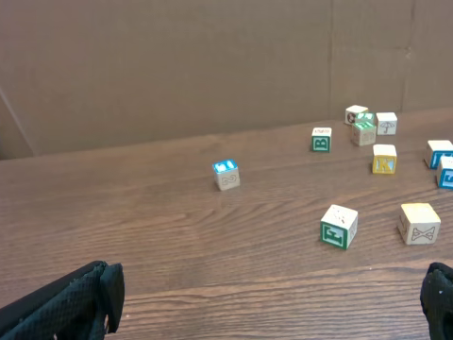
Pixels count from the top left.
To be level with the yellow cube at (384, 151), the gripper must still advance 0.325 metres.
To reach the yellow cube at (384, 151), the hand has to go right.
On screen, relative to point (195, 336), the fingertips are higher.
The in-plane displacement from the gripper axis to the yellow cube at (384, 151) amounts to 0.172 metres right and 0.091 metres down.
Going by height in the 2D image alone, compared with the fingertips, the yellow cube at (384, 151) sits higher.
